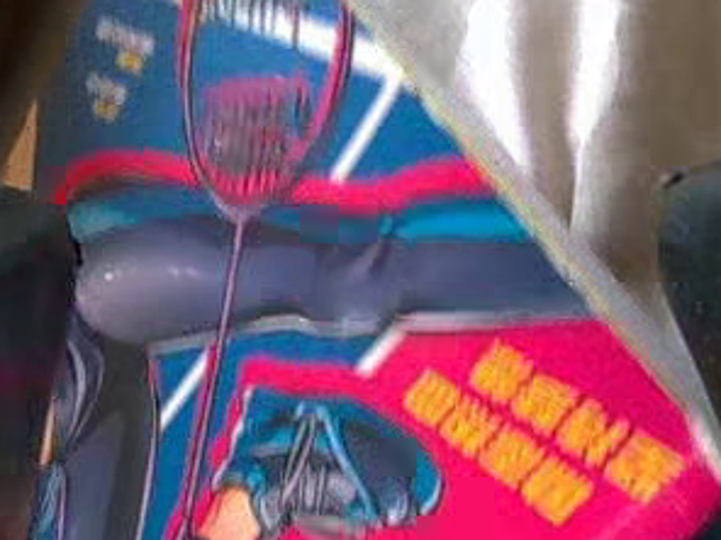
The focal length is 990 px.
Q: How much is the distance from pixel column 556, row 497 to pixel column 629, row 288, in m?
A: Around 0.025 m
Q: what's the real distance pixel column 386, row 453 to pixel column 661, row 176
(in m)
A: Around 0.048 m
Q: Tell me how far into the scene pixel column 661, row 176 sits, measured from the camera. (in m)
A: Around 0.114 m
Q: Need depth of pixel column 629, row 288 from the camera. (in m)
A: Around 0.112 m
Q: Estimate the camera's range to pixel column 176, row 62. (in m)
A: Around 0.177 m
